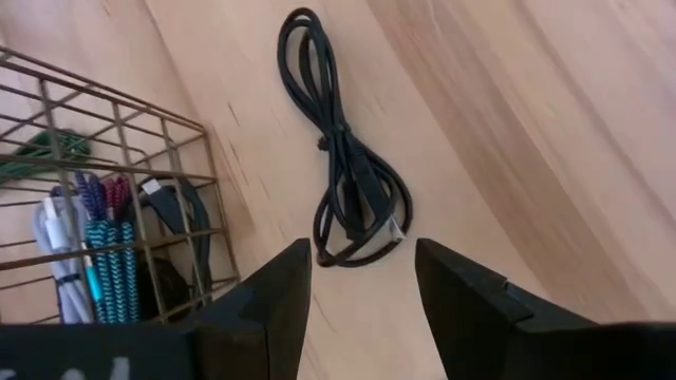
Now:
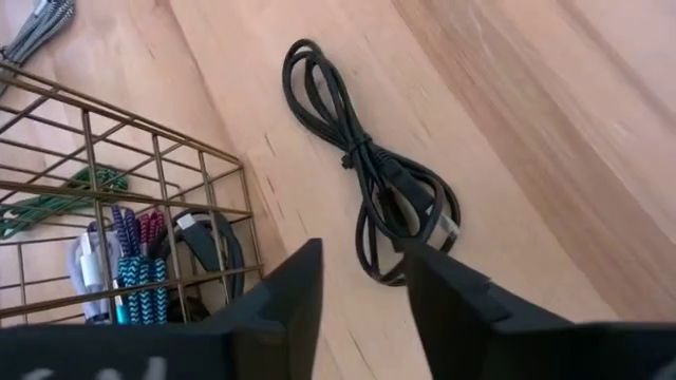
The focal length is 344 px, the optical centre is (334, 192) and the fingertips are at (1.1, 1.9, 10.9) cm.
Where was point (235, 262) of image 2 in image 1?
[200, 224]
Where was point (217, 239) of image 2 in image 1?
[182, 203]
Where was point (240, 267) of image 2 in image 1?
[205, 229]
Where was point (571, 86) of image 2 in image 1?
[508, 66]
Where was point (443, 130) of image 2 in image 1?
[394, 103]
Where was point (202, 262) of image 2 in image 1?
[168, 225]
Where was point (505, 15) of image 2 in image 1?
out of view
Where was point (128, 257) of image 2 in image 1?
[95, 220]
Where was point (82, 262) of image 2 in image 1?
[48, 226]
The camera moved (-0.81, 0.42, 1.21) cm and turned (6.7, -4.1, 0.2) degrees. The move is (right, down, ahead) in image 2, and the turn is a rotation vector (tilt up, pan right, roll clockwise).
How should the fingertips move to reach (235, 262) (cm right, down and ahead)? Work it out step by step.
Match in image 1: (200, 224)
Lens distortion: small
Without the rotation = (200, 224) rotated by (-6.7, 4.1, -0.2) degrees = (226, 264)
Disparity in x = 226 - 235 = -9 px, too small to triangulate
Depth by eye: about 18.1 cm
Right of the camera = (x - centre x) * depth / focal length = (235 - 334) * 18.1 / 344 = -5.2 cm
Down from the camera = (y - centre y) * depth / focal length = (262 - 192) * 18.1 / 344 = 3.7 cm
From the fingertips = (right, down, depth) - fingertips = (-5.2, 3.7, 18.1) - (1.1, 1.9, 10.9) = (-6.3, 1.8, 7.2) cm
Between the fingers? no
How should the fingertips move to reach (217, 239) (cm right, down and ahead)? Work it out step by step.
Match in image 1: (182, 203)
Lens distortion: small
Without the rotation = (182, 203) rotated by (-6.7, 4.1, -0.2) degrees = (209, 243)
Disparity in x = 209 - 217 = -8 px, too small to triangulate
Depth by eye: about 17.9 cm
Right of the camera = (x - centre x) * depth / focal length = (217 - 334) * 17.9 / 344 = -6.1 cm
Down from the camera = (y - centre y) * depth / focal length = (239 - 192) * 17.9 / 344 = 2.4 cm
From the fingertips = (right, down, depth) - fingertips = (-6.1, 2.4, 17.9) - (1.1, 1.9, 10.9) = (-7.2, 0.5, 7.0) cm
Between the fingers? no
